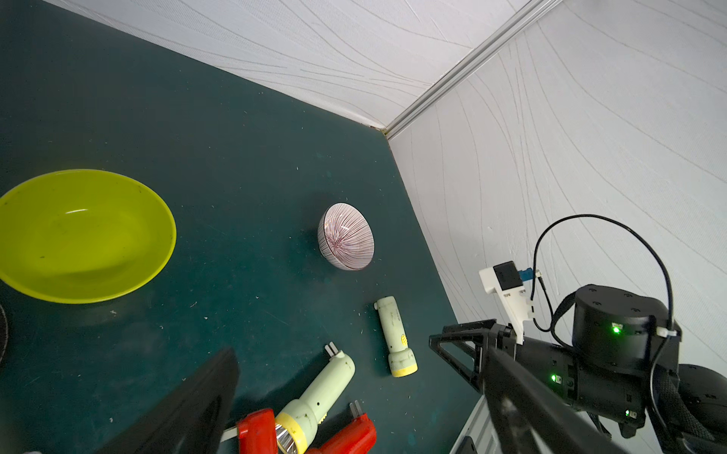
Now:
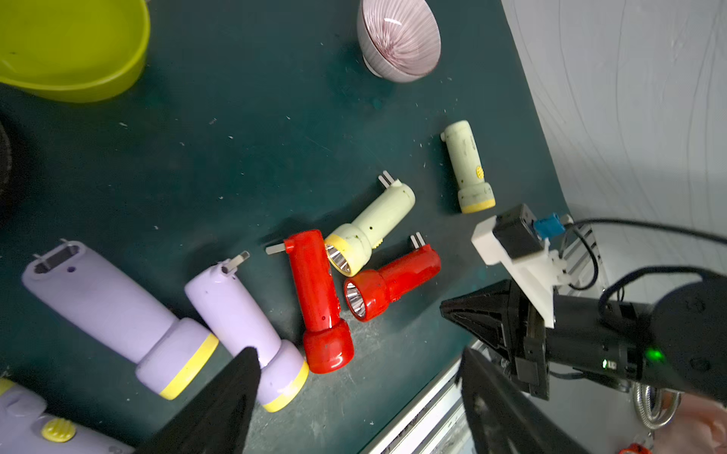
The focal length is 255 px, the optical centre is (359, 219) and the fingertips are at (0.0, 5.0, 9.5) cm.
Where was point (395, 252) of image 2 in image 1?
[336, 423]
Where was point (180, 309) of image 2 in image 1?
out of view
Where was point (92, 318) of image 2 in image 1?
out of view
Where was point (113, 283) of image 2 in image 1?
out of view
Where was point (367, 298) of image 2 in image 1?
out of view
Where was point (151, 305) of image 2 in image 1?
out of view
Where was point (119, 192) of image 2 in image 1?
[86, 381]
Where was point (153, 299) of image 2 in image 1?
out of view
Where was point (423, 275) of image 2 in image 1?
[361, 448]
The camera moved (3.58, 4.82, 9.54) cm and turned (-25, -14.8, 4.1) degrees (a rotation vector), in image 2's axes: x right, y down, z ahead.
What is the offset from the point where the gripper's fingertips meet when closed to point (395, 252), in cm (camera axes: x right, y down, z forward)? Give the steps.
Match in image 1: (336, 423)
Lens distortion: small, but non-square pixels can throw off triangulation
Depth by eye ≈ 32.0 cm
Right of the camera ≈ 4.5 cm
Down from the camera ≈ 3.9 cm
From the fingertips = (right, down, depth) - fingertips = (4.5, 3.9, 32.0) - (0.0, 5.0, 9.5) = (4.5, -1.1, 22.5) cm
Between the fingers? no
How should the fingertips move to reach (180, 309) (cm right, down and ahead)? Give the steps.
Match in image 1: out of view, so can't triangulate
Depth by eye ≈ 21.4 cm
Right of the camera ≈ -15.0 cm
Down from the camera ≈ 7.1 cm
From the fingertips = (right, down, depth) - fingertips = (-15.0, 7.1, 21.4) - (0.0, 5.0, 9.5) = (-15.0, 2.1, 11.9) cm
Between the fingers? no
